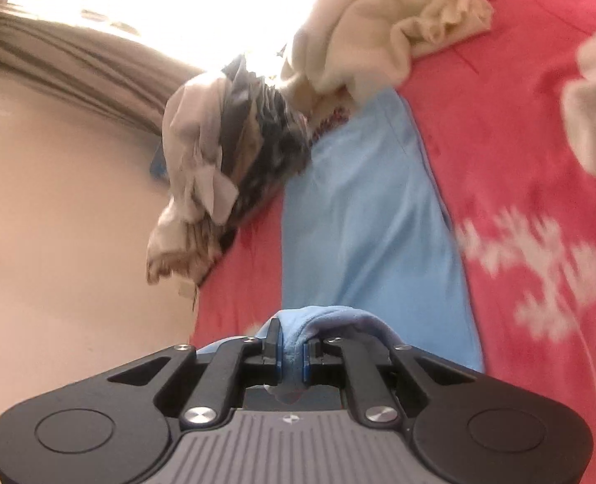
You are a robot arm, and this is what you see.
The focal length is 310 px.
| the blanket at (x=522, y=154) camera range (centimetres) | 18.2 |
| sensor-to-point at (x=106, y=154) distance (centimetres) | 164.6 |
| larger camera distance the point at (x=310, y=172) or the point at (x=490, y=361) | point at (x=310, y=172) |
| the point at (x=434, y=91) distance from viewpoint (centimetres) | 28.8 |
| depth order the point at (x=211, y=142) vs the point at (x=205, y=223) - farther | point at (x=205, y=223) |
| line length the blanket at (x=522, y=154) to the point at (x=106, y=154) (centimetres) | 207.6 |
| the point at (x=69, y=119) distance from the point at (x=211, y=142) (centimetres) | 184.9 |
